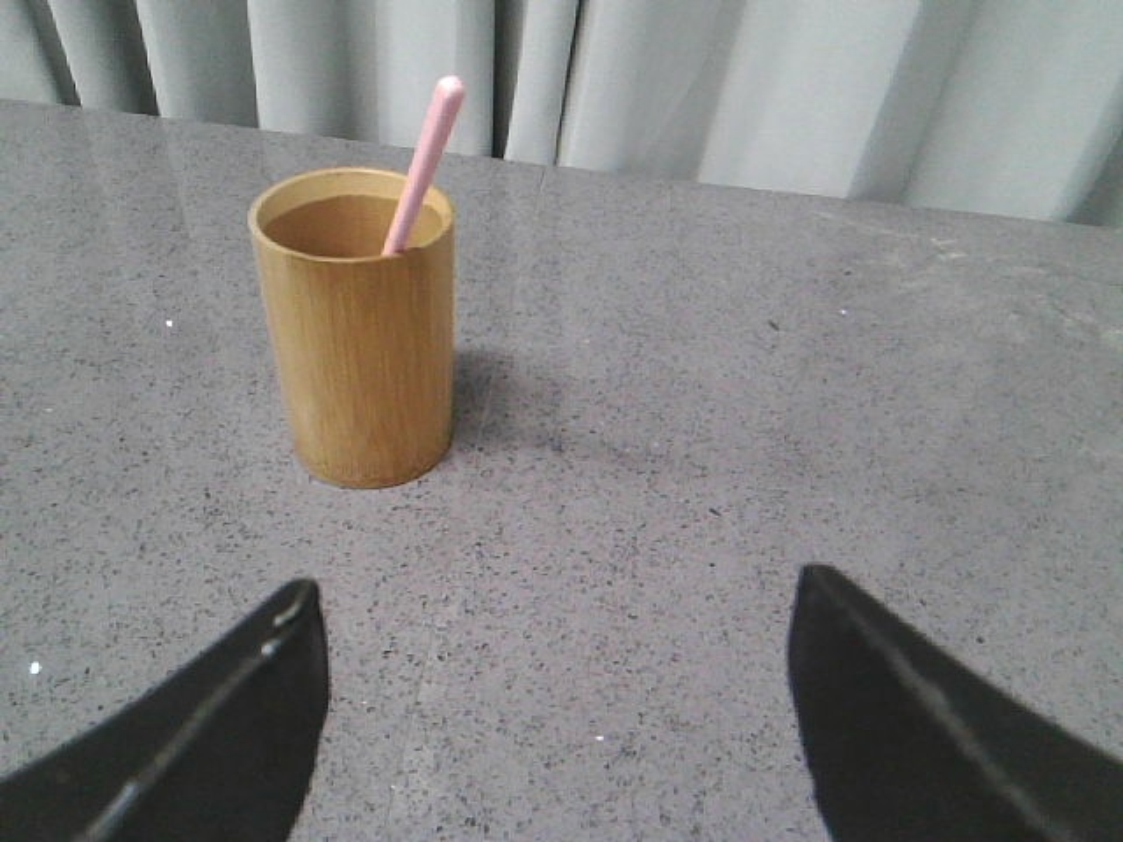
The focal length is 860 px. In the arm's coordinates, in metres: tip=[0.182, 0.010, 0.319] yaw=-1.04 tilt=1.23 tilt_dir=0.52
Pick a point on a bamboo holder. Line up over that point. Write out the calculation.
Bamboo holder: at (357, 325)
Going straight down, the gripper lands: below the image
Error right in the image ≈ -0.081 m
Error up in the image ≈ 0.217 m
Image right, in the arm's axes = (cos(yaw), sin(yaw)) = (cos(-1.04), sin(-1.04)) = (0.506, -0.862)
Image up, in the arm's axes = (-sin(yaw), cos(yaw)) = (0.862, 0.506)
Move = error right × image right + error up × image up = -0.081 × (0.506, -0.862) + 0.217 × (0.862, 0.506) = (0.146, 0.180) m
Target = tip + move = (0.182, 0.010) + (0.146, 0.180) = (0.328, 0.190) m
Distance to move = √(0.146² + 0.180²) = 0.232 m
Lined up before the move (within 0.02 m)? 0.232 ≥ 0.02, so no
